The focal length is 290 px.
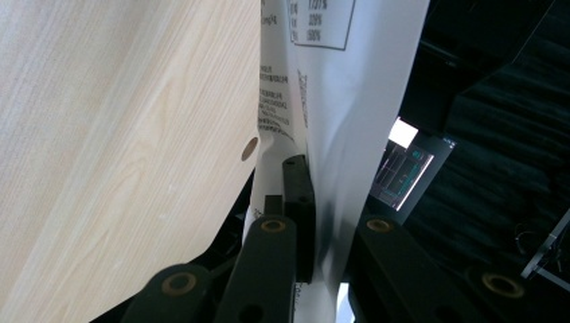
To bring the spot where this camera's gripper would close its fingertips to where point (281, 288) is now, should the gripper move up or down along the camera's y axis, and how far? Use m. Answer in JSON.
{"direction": "down", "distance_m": 0.016}

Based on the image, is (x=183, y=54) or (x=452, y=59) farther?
(x=452, y=59)

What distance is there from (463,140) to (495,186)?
33.9 centimetres

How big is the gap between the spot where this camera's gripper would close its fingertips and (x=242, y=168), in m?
0.443

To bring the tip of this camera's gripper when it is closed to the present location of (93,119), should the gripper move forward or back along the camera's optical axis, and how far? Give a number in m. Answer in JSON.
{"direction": "forward", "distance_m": 0.088}

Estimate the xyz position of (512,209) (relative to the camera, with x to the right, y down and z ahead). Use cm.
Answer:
(137.4, 28.9, 174.3)

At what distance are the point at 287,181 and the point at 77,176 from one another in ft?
0.649

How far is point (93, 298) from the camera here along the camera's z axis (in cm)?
32.2

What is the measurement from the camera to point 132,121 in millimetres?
234

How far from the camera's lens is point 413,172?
150.1cm

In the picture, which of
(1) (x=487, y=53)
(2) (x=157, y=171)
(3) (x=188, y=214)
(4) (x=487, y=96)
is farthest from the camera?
(4) (x=487, y=96)

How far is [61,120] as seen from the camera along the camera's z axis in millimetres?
181

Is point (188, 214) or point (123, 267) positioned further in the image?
point (188, 214)

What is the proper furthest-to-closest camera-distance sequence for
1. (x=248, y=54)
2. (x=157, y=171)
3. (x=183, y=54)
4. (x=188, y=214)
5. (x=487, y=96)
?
1. (x=487, y=96)
2. (x=188, y=214)
3. (x=248, y=54)
4. (x=157, y=171)
5. (x=183, y=54)

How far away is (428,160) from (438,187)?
0.454 meters

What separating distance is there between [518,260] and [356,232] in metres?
2.296

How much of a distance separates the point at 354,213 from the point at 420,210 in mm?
2007

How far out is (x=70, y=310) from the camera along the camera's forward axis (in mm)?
298

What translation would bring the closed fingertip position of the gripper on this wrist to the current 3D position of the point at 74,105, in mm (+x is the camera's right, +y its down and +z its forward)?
(-142, -42, 71)

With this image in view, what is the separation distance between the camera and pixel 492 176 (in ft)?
5.721

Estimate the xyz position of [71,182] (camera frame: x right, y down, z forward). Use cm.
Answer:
(-15.6, 1.6, 21.3)

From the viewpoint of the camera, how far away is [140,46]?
0.203 meters

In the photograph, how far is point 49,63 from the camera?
0.520 ft

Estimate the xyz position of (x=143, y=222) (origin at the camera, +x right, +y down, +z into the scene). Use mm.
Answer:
(-160, 70, 330)

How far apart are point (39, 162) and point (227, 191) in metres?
0.361

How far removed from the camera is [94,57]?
178mm

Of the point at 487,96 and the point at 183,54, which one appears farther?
the point at 487,96
